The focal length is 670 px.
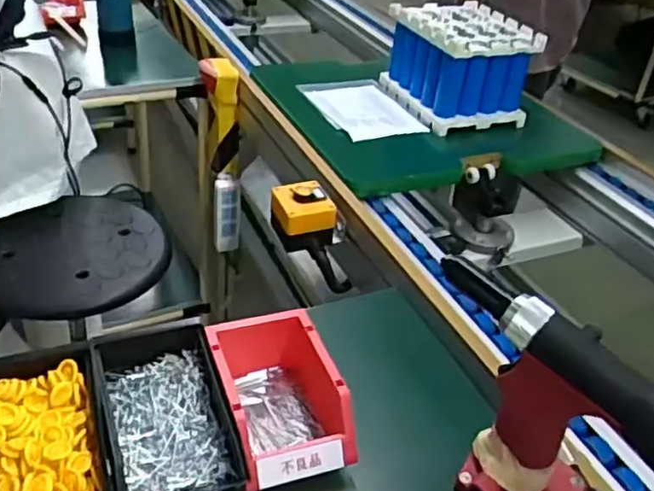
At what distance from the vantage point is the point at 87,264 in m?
0.997

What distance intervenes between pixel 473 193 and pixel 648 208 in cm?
27.1

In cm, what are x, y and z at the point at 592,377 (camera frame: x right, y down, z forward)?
(16.9, 8.4, 43.5)

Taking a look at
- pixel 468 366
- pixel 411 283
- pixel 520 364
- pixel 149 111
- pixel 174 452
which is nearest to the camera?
pixel 520 364

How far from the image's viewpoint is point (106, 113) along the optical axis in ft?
7.857

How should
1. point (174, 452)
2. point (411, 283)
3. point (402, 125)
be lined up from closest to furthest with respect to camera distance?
1. point (174, 452)
2. point (411, 283)
3. point (402, 125)

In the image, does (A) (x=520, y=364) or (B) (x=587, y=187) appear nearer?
(A) (x=520, y=364)

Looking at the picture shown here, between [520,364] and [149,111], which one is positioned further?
[149,111]

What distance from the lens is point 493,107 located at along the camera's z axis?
1129 mm

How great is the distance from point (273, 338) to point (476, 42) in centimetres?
63.0

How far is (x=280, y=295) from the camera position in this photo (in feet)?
4.726

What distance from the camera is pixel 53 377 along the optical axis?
58.7cm

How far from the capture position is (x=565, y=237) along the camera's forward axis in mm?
1157

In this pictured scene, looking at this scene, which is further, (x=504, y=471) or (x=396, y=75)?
(x=396, y=75)

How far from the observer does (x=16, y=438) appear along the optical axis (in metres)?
0.542

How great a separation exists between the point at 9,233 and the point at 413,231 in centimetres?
62.8

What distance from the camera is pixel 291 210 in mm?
903

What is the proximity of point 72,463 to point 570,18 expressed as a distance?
1.562 m

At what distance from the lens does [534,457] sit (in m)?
0.471

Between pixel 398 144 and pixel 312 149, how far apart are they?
5.63 inches

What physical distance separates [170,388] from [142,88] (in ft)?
2.913

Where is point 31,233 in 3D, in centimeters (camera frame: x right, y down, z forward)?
(-46.5, -1.9, 103.5)

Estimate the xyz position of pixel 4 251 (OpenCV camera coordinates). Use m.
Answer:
(-0.489, 0.009, 0.995)
